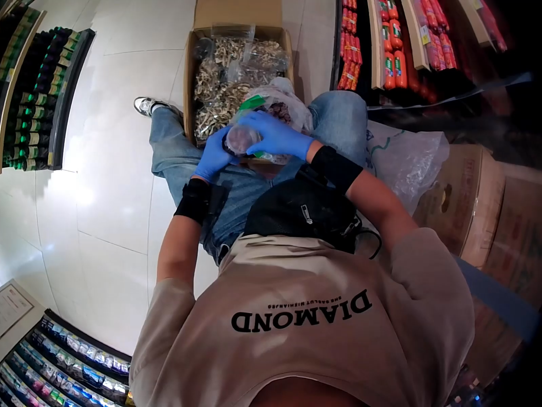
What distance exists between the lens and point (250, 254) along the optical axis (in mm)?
379

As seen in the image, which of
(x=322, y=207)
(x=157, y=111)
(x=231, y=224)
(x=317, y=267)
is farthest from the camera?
(x=157, y=111)

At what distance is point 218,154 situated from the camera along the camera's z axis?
1.678 feet

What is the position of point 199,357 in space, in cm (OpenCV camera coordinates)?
(-7.7, 18.4, 18.7)

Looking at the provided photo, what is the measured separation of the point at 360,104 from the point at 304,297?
51.4 cm

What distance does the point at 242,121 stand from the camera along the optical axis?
19.06 inches

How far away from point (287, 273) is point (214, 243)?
222 mm

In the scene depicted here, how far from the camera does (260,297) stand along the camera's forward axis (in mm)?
284

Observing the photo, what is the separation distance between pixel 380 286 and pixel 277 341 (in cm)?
14.6

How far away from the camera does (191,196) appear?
464mm

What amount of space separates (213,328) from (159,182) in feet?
3.165

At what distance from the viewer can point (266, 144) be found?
0.469m

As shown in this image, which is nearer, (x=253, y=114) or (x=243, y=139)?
(x=253, y=114)

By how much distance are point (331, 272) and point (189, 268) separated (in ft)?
0.901

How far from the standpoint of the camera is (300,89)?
0.957m

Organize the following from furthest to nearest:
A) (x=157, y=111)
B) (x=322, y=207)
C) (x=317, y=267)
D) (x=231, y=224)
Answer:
(x=157, y=111) → (x=231, y=224) → (x=322, y=207) → (x=317, y=267)

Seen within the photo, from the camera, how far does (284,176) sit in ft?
1.673

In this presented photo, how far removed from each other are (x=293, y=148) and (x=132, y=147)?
3.004 ft

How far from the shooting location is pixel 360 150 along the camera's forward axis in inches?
19.69

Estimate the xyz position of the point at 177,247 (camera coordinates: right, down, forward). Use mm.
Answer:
(-186, 90, 381)

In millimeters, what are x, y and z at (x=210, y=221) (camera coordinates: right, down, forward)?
(-145, 42, 484)
